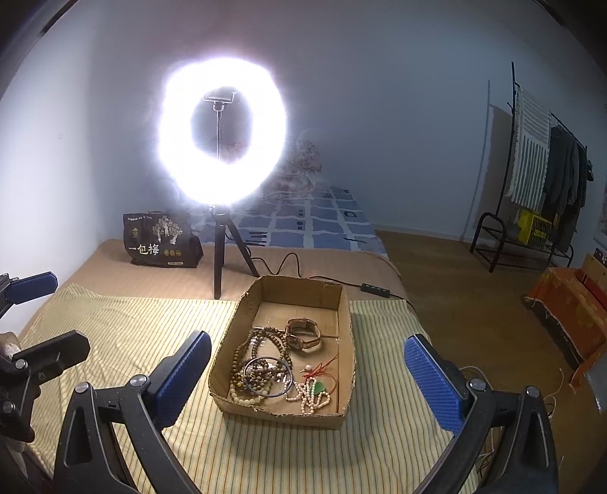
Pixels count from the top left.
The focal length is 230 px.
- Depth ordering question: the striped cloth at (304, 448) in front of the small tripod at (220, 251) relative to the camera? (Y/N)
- Y
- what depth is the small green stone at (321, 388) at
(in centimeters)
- Approximately 29.6 centimeters.
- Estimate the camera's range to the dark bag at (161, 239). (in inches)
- Looks like 20.9 inches.
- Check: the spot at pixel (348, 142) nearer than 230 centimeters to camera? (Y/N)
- Y
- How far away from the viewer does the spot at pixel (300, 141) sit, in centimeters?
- The camera is 111.2 centimeters from the spot at pixel (300, 141).
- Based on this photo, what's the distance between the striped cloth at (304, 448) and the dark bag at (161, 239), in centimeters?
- roughly 57.0 centimeters
